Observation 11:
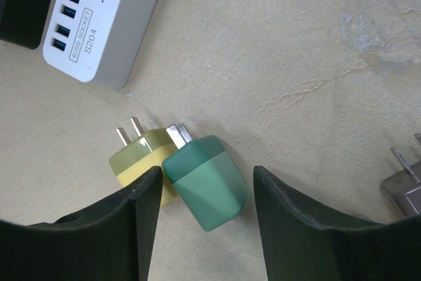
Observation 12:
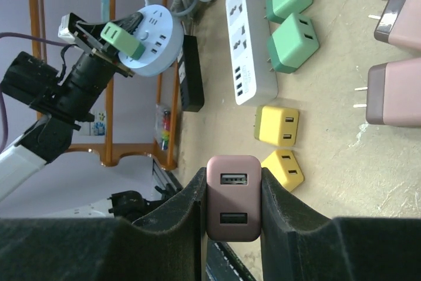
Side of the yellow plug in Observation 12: right.
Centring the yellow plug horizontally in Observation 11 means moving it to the right.
